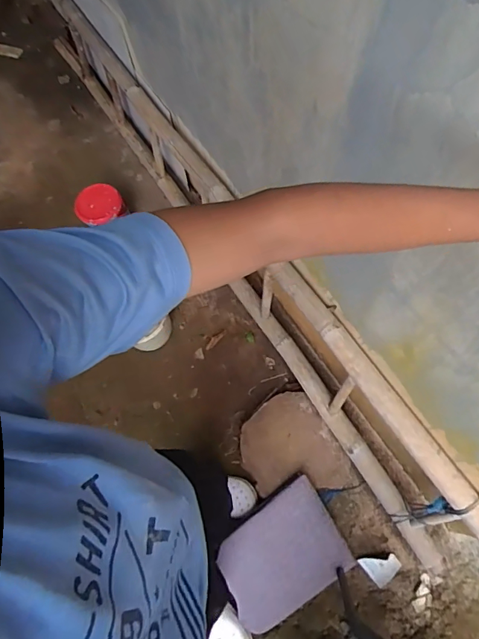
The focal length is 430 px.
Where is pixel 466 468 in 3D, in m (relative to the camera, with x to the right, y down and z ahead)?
(0.524, 0.336, 1.032)

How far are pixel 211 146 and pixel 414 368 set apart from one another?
0.95 m

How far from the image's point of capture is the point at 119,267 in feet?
1.00

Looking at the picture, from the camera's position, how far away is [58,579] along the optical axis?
28.4 centimetres

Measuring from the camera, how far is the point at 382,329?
3.261 ft

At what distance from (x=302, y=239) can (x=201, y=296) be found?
4.487ft

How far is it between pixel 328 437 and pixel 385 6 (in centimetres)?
130.2

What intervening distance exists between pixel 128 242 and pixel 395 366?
890mm

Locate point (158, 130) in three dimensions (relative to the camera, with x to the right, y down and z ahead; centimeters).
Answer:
(-29.2, -68.9, 151.2)

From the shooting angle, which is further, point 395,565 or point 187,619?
point 395,565

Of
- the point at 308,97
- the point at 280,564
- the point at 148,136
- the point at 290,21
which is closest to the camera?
the point at 290,21

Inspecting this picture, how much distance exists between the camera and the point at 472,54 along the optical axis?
16.07 inches

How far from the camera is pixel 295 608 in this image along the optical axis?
1403 mm

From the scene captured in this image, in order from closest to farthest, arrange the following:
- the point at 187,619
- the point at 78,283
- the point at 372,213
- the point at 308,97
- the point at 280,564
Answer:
the point at 78,283, the point at 372,213, the point at 187,619, the point at 308,97, the point at 280,564

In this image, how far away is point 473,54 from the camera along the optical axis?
40.7cm

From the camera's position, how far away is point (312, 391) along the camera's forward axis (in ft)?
4.92

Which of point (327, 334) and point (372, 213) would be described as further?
point (327, 334)

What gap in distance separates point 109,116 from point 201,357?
1267mm

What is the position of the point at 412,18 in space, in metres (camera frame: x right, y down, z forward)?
(0.197, -0.343, 0.448)

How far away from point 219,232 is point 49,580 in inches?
9.86

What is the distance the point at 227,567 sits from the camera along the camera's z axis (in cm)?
135.8

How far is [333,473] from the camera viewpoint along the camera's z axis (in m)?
1.48
